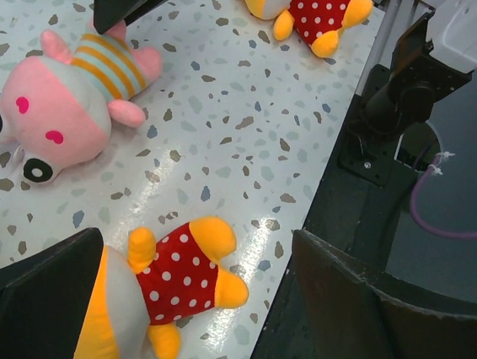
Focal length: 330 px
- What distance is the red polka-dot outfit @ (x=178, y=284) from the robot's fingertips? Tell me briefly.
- The Euclidean distance from the gripper fingertips to the red polka-dot outfit @ (x=178, y=284) is 15.9 centimeters.
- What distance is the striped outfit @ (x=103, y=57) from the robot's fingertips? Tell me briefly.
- The Euclidean distance from the gripper fingertips to the striped outfit @ (x=103, y=57) is 28.7 centimeters.
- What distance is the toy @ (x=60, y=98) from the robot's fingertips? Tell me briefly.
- The Euclidean distance from the gripper fingertips to the toy @ (x=60, y=98) is 23.8 centimeters.
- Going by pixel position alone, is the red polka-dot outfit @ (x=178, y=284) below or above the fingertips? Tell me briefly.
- The red polka-dot outfit @ (x=178, y=284) appears below the fingertips in the picture.
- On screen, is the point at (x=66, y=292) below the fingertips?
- Yes.
